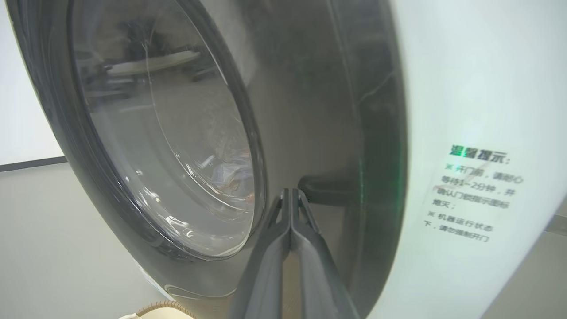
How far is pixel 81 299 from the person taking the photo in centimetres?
53.7

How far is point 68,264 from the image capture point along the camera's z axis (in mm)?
640

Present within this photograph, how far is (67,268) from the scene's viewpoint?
0.625 m

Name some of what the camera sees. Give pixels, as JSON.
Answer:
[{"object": "printed notice", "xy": [475, 194]}]

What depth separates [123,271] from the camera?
61.9 centimetres

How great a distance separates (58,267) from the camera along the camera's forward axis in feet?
2.064

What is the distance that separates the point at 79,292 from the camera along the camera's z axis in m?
0.555

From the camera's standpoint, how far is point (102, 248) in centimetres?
70.1

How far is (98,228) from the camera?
2.589 ft
